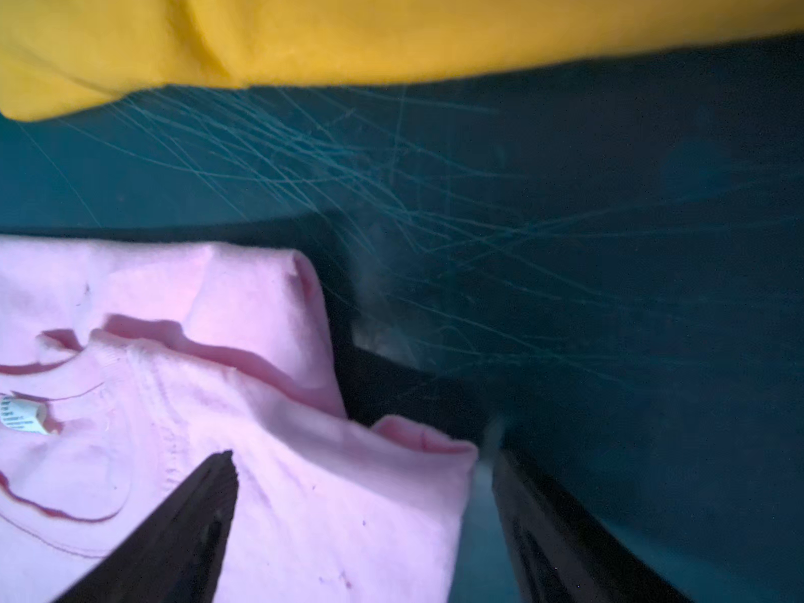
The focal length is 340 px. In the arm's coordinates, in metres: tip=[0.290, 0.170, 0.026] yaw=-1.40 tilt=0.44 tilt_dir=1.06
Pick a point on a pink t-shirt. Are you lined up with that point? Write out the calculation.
Pink t-shirt: at (168, 346)
Spot straight below the gripper: (358, 484)
Offset right in the picture ~ -0.070 m
Offset up in the picture ~ 0.027 m
Picture right, in the arm's axes = (cos(yaw), sin(yaw)) = (cos(-1.40), sin(-1.40)) = (0.170, -0.985)
Picture up, in the arm's axes = (-sin(yaw), cos(yaw)) = (0.985, 0.170)
Move = offset right * picture right + offset up * picture up = -0.070 * (0.170, -0.985) + 0.027 * (0.985, 0.170) = (0.015, 0.074) m
Goal = tip + move = (0.290, 0.170) + (0.015, 0.074) = (0.305, 0.244) m
Distance to move = sqrt(0.015**2 + 0.074**2) = 0.076 m
Lined up (within 0.02 m)? 0.076 >= 0.02, so no
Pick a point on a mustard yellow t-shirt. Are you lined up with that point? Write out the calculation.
Mustard yellow t-shirt: at (63, 51)
Spot straight below the gripper: (358, 484)
Offset right in the picture ~ -0.096 m
Offset up in the picture ~ 0.114 m
Picture right, in the arm's axes = (cos(yaw), sin(yaw)) = (cos(-1.40), sin(-1.40)) = (0.170, -0.985)
Picture up, in the arm's axes = (-sin(yaw), cos(yaw)) = (0.985, 0.170)
Move = offset right * picture right + offset up * picture up = -0.096 * (0.170, -0.985) + 0.114 * (0.985, 0.170) = (0.096, 0.114) m
Goal = tip + move = (0.290, 0.170) + (0.096, 0.114) = (0.386, 0.284) m
Distance to move = sqrt(0.096**2 + 0.114**2) = 0.149 m
Lined up (within 0.02 m)? 0.149 >= 0.02, so no
